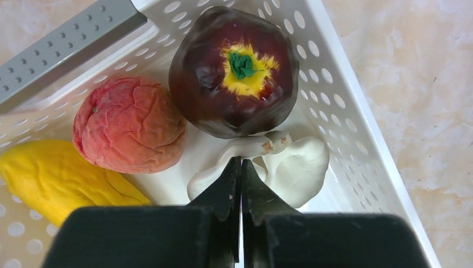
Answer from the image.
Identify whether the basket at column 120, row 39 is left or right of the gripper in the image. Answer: left
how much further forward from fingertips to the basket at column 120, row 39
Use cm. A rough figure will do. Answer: 2 cm
